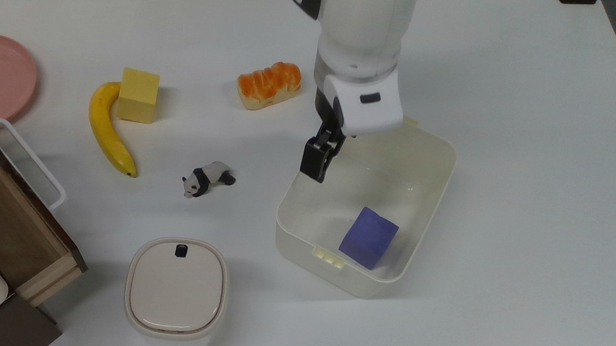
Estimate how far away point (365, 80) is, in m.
0.590
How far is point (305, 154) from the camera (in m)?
0.705
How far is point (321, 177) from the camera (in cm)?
76.6
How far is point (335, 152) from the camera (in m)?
0.722
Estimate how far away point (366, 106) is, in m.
0.592
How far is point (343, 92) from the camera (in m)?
0.595
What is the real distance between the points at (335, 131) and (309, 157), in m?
0.045
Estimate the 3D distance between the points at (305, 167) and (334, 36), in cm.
21.1
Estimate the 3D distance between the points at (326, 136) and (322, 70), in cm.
10.6
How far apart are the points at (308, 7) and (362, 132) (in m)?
0.142
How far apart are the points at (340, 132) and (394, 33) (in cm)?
18.4
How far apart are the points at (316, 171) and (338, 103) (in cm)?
13.4
